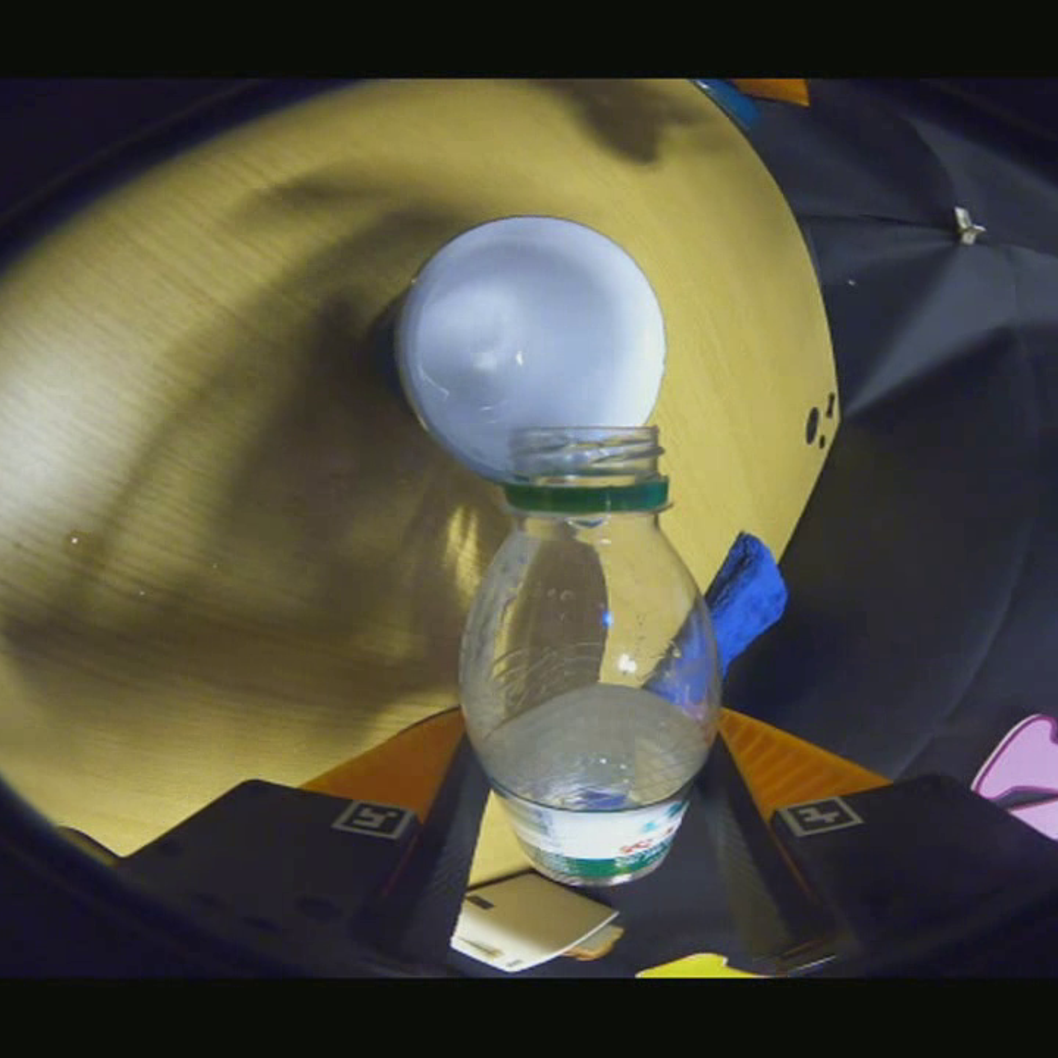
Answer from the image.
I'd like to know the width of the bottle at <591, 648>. I'd put it at 6 centimeters.
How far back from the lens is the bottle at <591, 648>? It's about 9 centimeters away.
